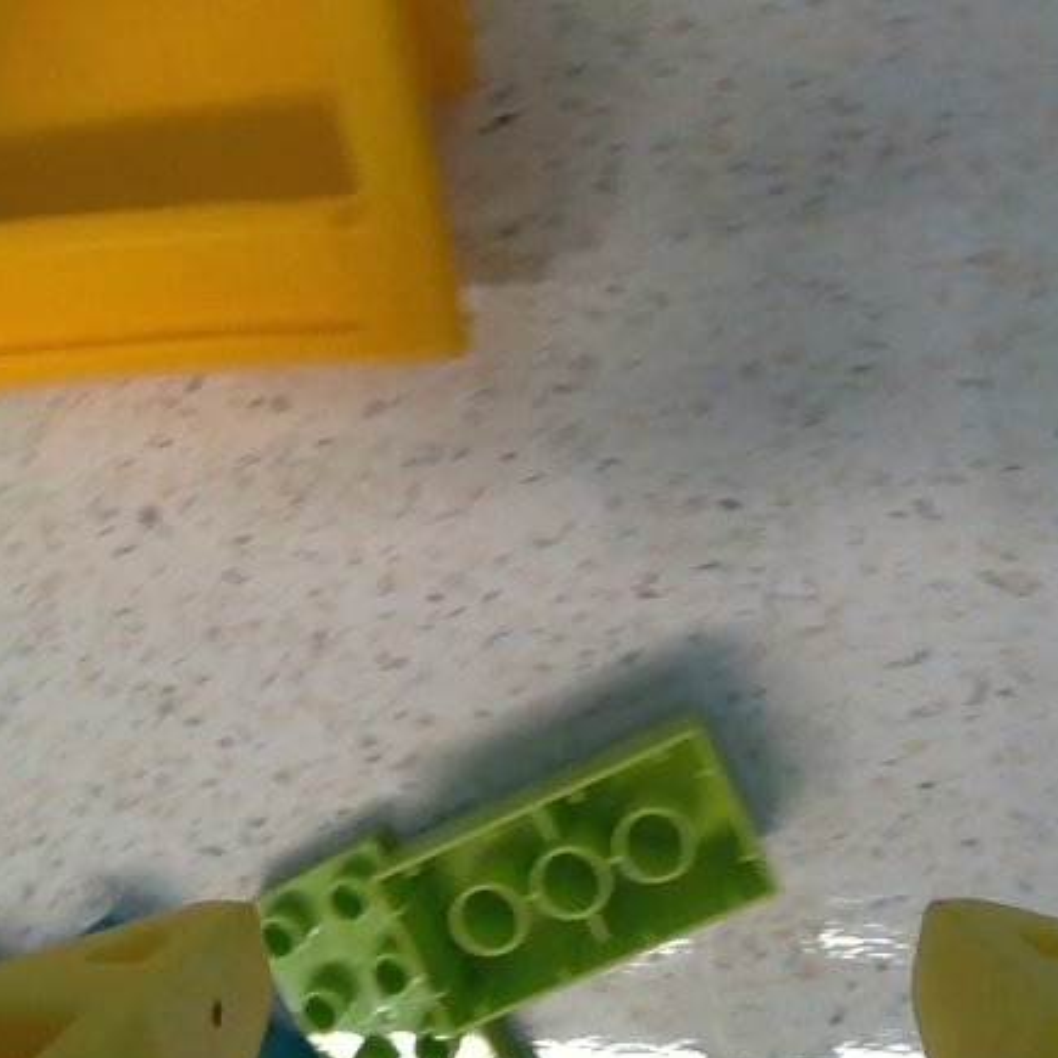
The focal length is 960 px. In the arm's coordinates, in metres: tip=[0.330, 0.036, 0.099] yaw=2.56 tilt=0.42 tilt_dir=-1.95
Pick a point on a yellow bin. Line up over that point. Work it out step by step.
Yellow bin: pixel (49, 188)
Going straight down, the gripper lands at: (623, 775)
Gap right in the picture: about -0.110 m
Gap up in the picture: about 0.109 m
Picture right, in the arm's axes = (cos(yaw), sin(yaw)) = (cos(2.56), sin(2.56)) = (-0.836, 0.549)
Picture up, in the arm's axes = (-sin(yaw), cos(yaw)) = (-0.549, -0.836)
Move = gap right * picture right + gap up * picture up = -0.110 * (-0.836, 0.549) + 0.109 * (-0.549, -0.836) = (0.032, -0.152) m
Target = tip + move = (0.330, 0.036) + (0.032, -0.152) = (0.362, -0.116) m
Distance to move = sqrt(0.032^2 + (-0.152)^2) = 0.155 m
Already lined up (within 0.02 m)? 0.155 >= 0.02, so no
